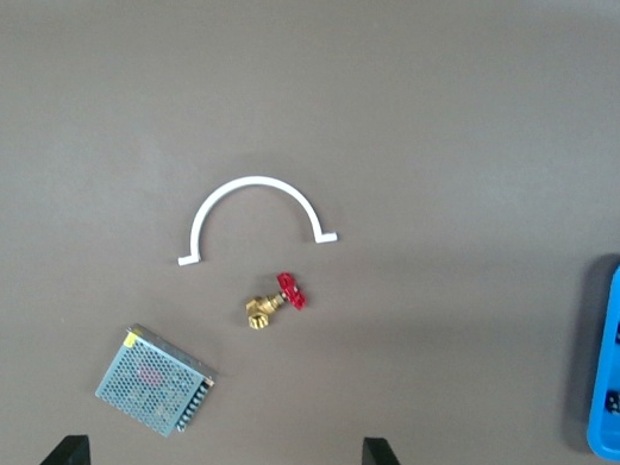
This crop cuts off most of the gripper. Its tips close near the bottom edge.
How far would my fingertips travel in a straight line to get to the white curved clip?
Distance from the fingertips to the white curved clip: 44.2 centimeters.
